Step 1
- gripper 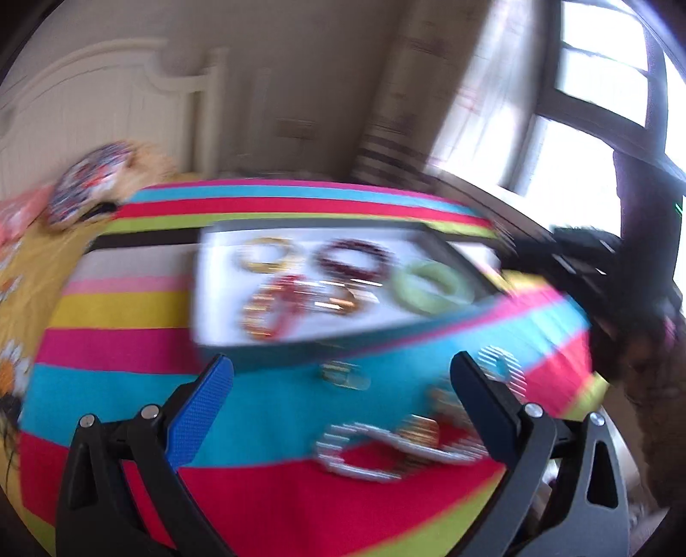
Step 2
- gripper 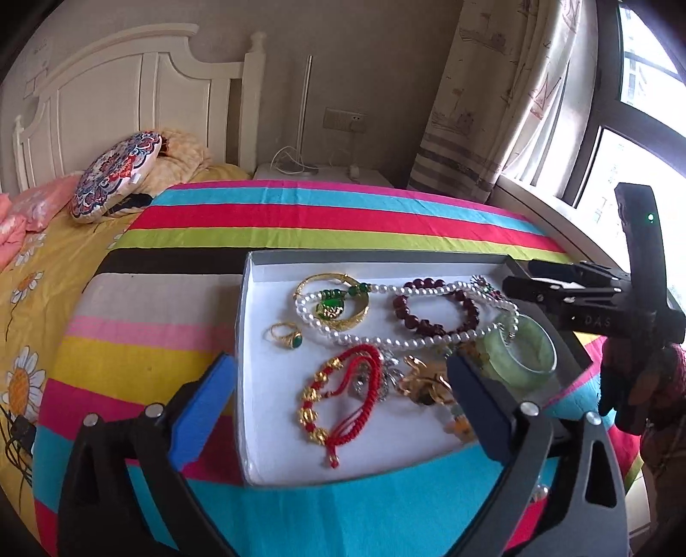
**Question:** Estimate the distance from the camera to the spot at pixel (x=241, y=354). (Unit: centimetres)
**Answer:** 13.7 cm

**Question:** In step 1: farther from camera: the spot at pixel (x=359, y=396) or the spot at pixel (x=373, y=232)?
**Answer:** The spot at pixel (x=373, y=232)

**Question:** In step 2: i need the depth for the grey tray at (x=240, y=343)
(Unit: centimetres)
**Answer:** 13.9 cm

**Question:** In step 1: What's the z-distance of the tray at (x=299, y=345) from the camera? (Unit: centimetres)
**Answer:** 15.9 cm

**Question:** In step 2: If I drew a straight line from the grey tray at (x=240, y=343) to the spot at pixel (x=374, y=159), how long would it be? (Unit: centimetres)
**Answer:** 110.3 cm

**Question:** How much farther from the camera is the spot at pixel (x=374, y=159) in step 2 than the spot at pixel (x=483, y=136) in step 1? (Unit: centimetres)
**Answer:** 32.0 cm

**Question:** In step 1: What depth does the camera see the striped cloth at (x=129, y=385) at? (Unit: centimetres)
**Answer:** 12.6 cm

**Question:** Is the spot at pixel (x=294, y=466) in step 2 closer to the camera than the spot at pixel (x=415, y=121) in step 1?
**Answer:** Yes

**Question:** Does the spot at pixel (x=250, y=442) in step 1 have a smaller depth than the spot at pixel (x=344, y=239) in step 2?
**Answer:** Yes

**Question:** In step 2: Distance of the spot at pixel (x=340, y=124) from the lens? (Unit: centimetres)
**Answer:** 93.4 cm

